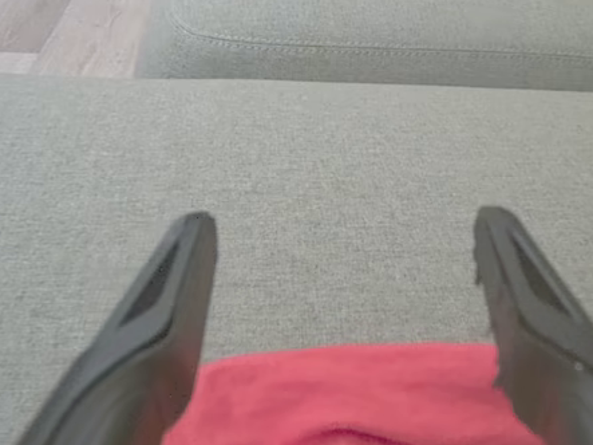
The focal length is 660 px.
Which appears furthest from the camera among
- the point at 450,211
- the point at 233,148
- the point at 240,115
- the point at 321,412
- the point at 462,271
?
the point at 240,115

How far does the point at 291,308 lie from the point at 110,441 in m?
0.189

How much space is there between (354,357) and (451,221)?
11.3cm

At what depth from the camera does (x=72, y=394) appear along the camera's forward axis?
0.077 metres

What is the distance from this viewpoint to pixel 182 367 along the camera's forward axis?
88 mm

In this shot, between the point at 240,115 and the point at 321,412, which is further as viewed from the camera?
the point at 240,115

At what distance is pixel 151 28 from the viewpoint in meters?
0.635

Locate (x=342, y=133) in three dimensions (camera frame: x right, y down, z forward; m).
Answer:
(0.026, -0.051, 0.373)

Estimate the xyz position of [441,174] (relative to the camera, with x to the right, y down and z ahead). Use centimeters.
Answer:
(7.6, -2.5, 33.7)

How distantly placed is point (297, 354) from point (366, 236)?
0.301 ft

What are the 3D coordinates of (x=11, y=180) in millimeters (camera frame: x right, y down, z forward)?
(-136, -21, 322)

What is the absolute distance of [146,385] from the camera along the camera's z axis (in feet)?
0.265

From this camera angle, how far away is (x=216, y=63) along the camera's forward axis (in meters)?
0.578

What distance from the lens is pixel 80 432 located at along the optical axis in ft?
0.237

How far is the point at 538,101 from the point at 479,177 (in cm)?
14.0

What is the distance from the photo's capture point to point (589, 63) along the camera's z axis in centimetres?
60.6

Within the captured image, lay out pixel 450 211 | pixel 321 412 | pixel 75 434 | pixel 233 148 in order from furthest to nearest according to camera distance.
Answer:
pixel 233 148 > pixel 450 211 > pixel 321 412 > pixel 75 434

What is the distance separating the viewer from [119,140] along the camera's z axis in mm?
358

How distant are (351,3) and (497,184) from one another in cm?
33.8

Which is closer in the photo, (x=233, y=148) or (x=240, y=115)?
(x=233, y=148)

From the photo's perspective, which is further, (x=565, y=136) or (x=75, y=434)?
(x=565, y=136)

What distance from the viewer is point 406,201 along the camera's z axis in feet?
1.043
